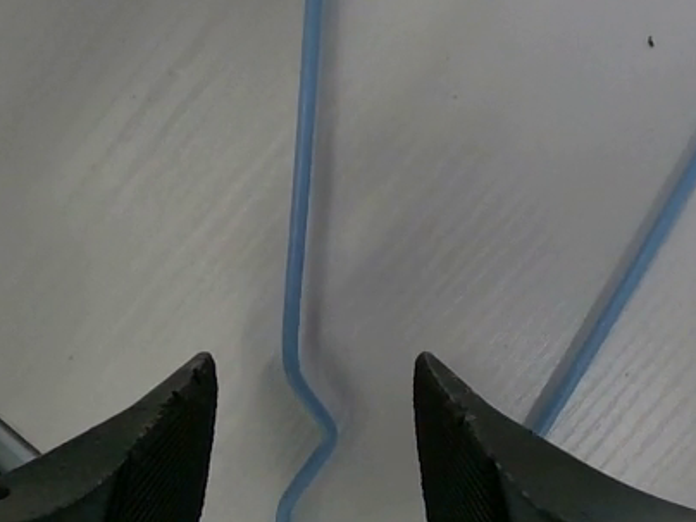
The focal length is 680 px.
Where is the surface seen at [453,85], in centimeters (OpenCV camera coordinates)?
(2.5, -4.1, 16.0)

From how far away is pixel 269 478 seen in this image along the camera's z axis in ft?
0.560

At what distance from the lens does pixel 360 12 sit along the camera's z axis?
16.1 centimetres

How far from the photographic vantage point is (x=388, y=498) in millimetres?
169

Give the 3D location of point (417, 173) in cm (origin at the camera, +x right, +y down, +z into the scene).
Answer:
(1.7, -2.1, 16.2)

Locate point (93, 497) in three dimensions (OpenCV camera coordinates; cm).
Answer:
(-2.8, 2.6, 7.3)

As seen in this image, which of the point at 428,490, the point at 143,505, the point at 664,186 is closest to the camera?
the point at 143,505

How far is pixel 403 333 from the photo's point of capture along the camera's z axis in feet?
0.543

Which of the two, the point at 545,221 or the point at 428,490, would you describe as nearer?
the point at 428,490

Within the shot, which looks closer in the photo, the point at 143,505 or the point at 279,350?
the point at 143,505

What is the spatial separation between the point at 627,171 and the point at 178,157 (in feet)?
0.353

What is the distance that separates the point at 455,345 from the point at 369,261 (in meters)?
0.029

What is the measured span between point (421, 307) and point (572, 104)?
0.194 ft

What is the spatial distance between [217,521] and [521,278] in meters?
0.099

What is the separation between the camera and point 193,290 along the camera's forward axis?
0.553 ft

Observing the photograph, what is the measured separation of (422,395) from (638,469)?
0.225 ft

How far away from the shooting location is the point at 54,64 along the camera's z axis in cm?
16.7

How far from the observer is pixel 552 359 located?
16.3 cm

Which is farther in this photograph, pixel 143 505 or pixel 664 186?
pixel 664 186

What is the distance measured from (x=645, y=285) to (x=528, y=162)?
4.0 cm

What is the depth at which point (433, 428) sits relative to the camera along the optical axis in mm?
121

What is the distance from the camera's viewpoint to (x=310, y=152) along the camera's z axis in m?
0.163

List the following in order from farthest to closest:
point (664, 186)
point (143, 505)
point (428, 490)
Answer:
point (664, 186), point (428, 490), point (143, 505)
